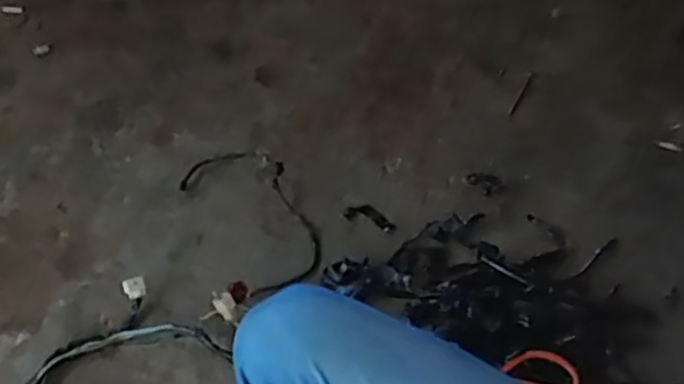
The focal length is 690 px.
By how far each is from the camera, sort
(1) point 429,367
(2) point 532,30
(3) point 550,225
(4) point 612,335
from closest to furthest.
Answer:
(1) point 429,367 < (4) point 612,335 < (3) point 550,225 < (2) point 532,30

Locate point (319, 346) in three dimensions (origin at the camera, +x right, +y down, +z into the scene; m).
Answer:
(-0.016, 0.114, 0.508)

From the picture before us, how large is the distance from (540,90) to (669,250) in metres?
0.352

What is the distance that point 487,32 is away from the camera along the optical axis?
1304 millimetres

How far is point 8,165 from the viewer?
108.3 centimetres

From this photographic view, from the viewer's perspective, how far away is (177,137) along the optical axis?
1123 mm

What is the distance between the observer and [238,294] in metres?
0.873

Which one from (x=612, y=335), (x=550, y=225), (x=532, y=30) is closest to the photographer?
(x=612, y=335)

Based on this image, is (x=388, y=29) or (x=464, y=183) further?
(x=388, y=29)

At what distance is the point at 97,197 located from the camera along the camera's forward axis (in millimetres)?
1041

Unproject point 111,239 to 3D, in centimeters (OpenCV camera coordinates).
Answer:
(-33.2, 6.8, 99.8)

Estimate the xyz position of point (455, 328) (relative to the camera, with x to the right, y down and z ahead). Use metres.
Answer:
(0.146, 0.176, 0.891)

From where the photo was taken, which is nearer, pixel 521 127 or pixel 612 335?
pixel 612 335

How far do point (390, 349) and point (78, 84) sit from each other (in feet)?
2.945

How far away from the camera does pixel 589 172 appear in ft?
3.563

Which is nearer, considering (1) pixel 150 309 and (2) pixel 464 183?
(1) pixel 150 309

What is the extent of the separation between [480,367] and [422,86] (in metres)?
0.776

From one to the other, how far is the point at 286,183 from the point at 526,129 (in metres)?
0.413

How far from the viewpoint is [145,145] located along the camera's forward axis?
1.114 meters

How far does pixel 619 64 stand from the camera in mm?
1208

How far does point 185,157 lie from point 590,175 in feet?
2.088

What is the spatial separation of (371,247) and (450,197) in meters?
0.149

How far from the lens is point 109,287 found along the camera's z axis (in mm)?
953
